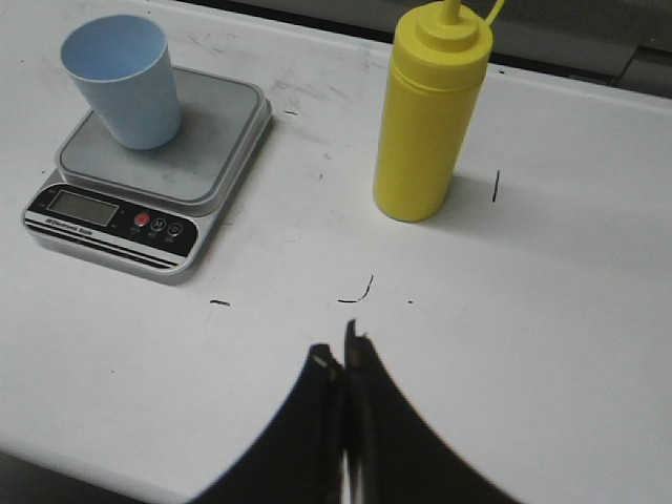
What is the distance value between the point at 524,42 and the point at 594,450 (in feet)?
1.293

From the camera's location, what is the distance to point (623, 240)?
440mm

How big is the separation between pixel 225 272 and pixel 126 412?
0.122 meters

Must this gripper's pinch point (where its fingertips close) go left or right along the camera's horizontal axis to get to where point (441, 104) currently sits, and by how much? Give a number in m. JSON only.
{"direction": "right", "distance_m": 0.066}

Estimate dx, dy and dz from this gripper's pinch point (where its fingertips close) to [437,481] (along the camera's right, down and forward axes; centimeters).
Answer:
(1.0, -0.2, -5.2)

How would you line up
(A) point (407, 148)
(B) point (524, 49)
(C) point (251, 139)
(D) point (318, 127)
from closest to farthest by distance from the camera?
(A) point (407, 148) → (C) point (251, 139) → (D) point (318, 127) → (B) point (524, 49)

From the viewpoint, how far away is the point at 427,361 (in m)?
0.379

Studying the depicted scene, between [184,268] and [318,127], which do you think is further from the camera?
[318,127]

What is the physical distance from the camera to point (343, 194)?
46.1cm

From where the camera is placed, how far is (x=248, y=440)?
347 mm

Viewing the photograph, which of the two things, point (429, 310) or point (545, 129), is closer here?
point (429, 310)

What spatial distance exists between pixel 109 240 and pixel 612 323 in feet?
1.287

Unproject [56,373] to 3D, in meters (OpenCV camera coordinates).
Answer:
(-0.196, 0.094, 0.369)

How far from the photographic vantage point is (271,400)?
362mm

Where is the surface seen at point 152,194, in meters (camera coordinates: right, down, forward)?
(-0.143, -0.036, 0.412)

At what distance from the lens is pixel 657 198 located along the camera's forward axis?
46.6cm

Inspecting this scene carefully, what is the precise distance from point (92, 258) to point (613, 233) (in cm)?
43.2

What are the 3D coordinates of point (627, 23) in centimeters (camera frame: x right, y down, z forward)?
(27.4, -20.1, 48.5)

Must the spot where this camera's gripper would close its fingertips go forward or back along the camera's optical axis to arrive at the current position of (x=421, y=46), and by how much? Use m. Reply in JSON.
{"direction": "forward", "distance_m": 0.197}

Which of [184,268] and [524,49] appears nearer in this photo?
[184,268]

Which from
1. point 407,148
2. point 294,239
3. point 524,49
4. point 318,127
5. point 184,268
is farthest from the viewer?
point 524,49

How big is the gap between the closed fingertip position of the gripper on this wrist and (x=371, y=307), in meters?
0.287

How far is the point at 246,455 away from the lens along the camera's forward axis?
0.238 ft

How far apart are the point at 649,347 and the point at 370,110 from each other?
0.316 m

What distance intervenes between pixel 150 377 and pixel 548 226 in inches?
13.47

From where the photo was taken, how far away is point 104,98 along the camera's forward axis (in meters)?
0.369

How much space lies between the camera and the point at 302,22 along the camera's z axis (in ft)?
1.937
